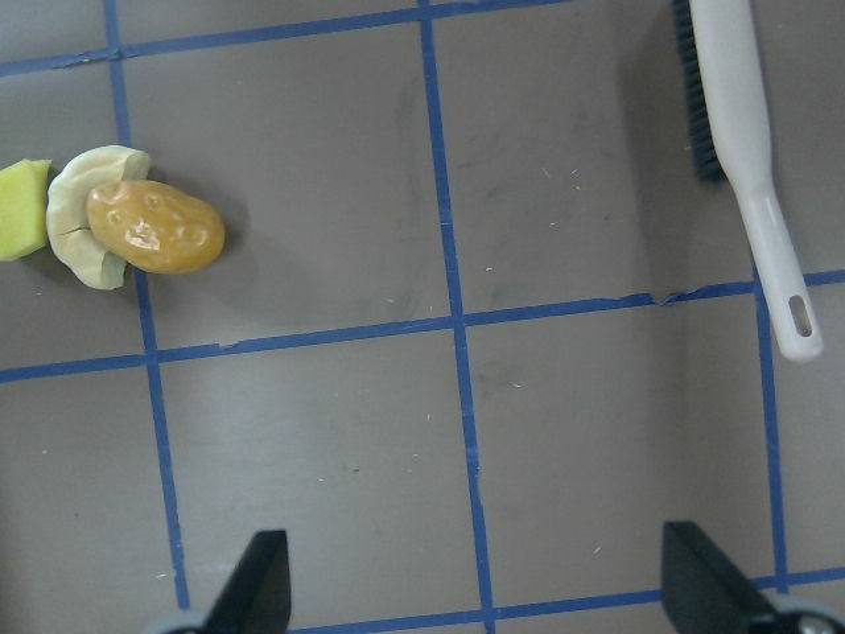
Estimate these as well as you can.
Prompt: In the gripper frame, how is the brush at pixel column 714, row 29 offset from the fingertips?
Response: right by 18.3 cm; up by 22.7 cm; forward by 28.2 cm

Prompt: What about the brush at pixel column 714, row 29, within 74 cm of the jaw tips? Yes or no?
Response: yes

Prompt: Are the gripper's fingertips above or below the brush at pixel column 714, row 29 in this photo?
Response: below

